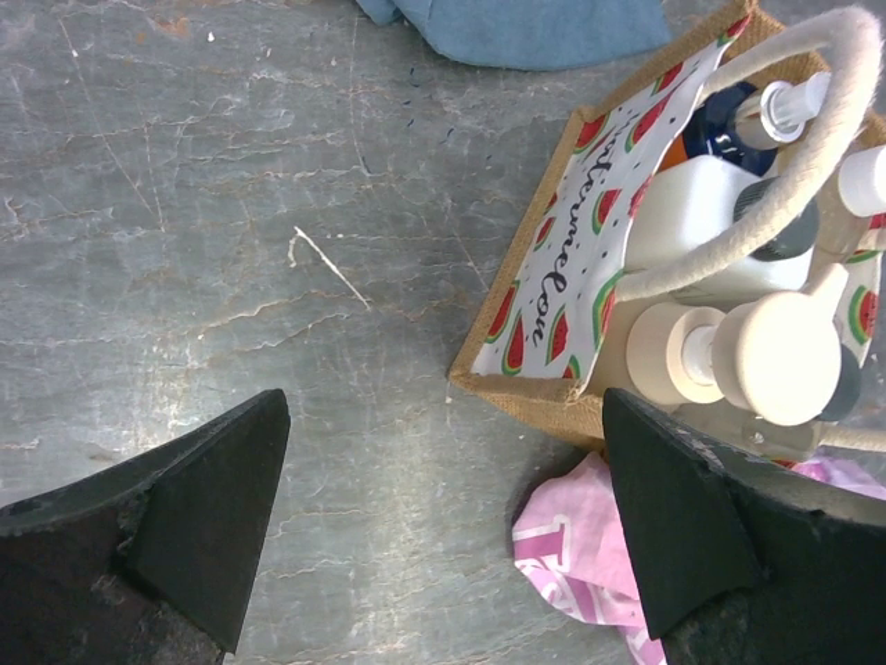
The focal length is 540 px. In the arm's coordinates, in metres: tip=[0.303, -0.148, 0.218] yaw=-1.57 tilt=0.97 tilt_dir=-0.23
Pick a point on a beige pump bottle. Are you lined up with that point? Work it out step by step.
Beige pump bottle: at (775, 353)
Going straight down, the gripper lands at: (346, 379)
Offset right in the image ≈ 0.120 m
Offset up in the image ≈ 0.013 m
Image right, in the arm's axes = (cos(yaw), sin(yaw)) = (cos(-1.57), sin(-1.57)) = (0.001, -1.000)
Image up, in the arm's axes = (-sin(yaw), cos(yaw)) = (1.000, 0.001)
Move = offset right * image right + offset up * image up = 0.120 * (0.001, -1.000) + 0.013 * (1.000, 0.001) = (0.013, -0.120) m
New position = tip + move = (0.303, -0.148) + (0.013, -0.120) = (0.316, -0.268) m
Distance to move = sqrt(0.013^2 + (-0.120)^2) = 0.121 m
Lined up (within 0.02 m)? 0.121 >= 0.02, so no
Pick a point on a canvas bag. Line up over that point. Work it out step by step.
Canvas bag: at (519, 395)
Going straight down, the gripper lands at: (346, 379)
Offset right in the image ≈ 0.072 m
Offset up in the image ≈ -0.006 m
Image right, in the arm's axes = (cos(yaw), sin(yaw)) = (cos(-1.57), sin(-1.57)) = (0.001, -1.000)
Image up, in the arm's axes = (-sin(yaw), cos(yaw)) = (1.000, 0.001)
Move = offset right * image right + offset up * image up = 0.072 * (0.001, -1.000) + (-0.006) * (1.000, 0.001) = (-0.006, -0.072) m
New position = tip + move = (0.303, -0.148) + (-0.006, -0.072) = (0.297, -0.220) m
Distance to move = sqrt((-0.006)^2 + (-0.072)^2) = 0.072 m
Already lined up (within 0.02 m)? 0.072 >= 0.02, so no
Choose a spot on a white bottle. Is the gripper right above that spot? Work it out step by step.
White bottle: at (692, 208)
Going straight down, the gripper lands at: (346, 379)
Offset right in the image ≈ 0.126 m
Offset up in the image ≈ 0.077 m
Image right, in the arm's axes = (cos(yaw), sin(yaw)) = (cos(-1.57), sin(-1.57)) = (0.001, -1.000)
Image up, in the arm's axes = (-sin(yaw), cos(yaw)) = (1.000, 0.001)
Move = offset right * image right + offset up * image up = 0.126 * (0.001, -1.000) + 0.077 * (1.000, 0.001) = (0.077, -0.126) m
New position = tip + move = (0.303, -0.148) + (0.077, -0.126) = (0.380, -0.274) m
Distance to move = sqrt(0.077^2 + (-0.126)^2) = 0.148 m
Lined up (within 0.02 m)? 0.148 >= 0.02, so no
